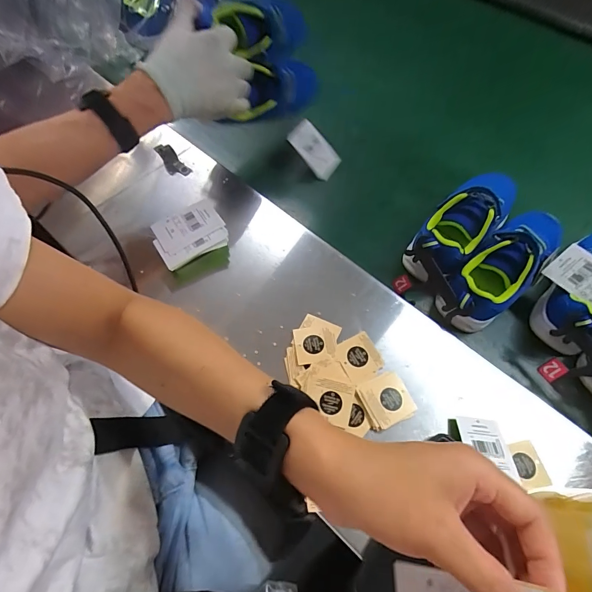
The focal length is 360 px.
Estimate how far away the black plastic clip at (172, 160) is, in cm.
53.4
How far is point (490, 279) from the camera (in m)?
0.402
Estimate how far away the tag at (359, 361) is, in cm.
39.2
